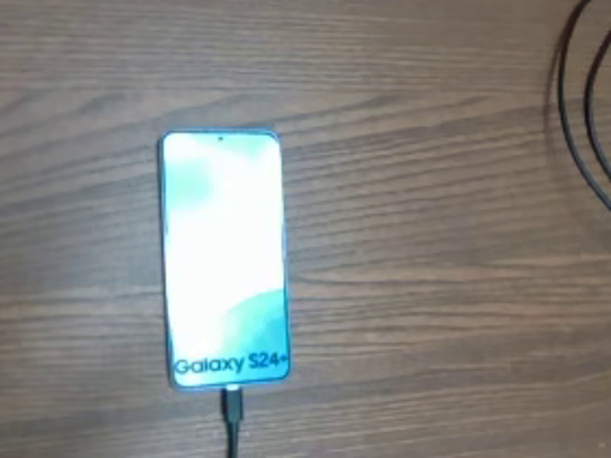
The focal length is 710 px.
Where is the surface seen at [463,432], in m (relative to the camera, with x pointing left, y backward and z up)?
(-0.110, -0.489, -0.142)

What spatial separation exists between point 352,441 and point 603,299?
0.740 ft

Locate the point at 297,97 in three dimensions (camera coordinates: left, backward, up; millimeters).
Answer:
(5, -478, 88)

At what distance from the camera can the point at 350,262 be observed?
1.562 ft

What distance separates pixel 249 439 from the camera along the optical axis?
1.455ft

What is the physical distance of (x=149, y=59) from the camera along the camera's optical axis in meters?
0.451

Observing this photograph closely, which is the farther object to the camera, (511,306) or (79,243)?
(511,306)

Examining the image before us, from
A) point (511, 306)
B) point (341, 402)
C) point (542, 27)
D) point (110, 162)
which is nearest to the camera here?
point (110, 162)

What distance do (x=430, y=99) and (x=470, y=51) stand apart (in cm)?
5.1

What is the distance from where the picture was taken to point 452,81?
20.31 inches

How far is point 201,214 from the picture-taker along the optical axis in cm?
44.2

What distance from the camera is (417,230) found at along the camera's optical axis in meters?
0.494

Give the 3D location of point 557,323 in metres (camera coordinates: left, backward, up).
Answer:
(-0.186, -0.521, -0.070)

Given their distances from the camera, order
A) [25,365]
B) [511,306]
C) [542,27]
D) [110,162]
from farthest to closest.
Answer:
[542,27] → [511,306] → [110,162] → [25,365]

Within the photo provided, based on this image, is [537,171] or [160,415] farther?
[537,171]

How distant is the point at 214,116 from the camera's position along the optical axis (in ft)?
1.507

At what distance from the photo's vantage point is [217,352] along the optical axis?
1.425 feet

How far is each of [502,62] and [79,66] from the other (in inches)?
11.85

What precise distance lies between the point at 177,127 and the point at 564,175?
0.951ft

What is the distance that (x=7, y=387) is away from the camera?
0.404 meters

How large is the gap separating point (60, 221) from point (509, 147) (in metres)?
0.318

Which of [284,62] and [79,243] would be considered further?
[284,62]

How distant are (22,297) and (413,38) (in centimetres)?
31.5
